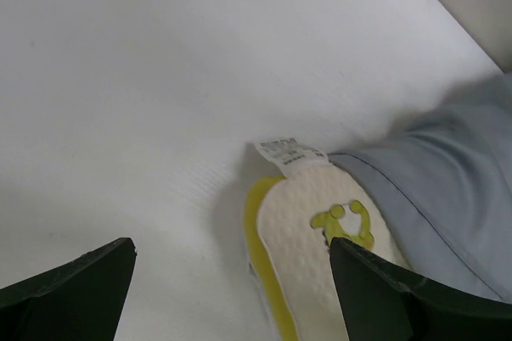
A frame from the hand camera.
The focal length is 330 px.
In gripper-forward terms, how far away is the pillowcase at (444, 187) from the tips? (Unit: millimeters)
134 mm
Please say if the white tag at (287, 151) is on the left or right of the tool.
right
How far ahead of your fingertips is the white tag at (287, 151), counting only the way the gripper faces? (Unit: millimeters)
150 mm
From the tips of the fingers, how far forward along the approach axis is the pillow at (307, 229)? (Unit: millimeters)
70 mm
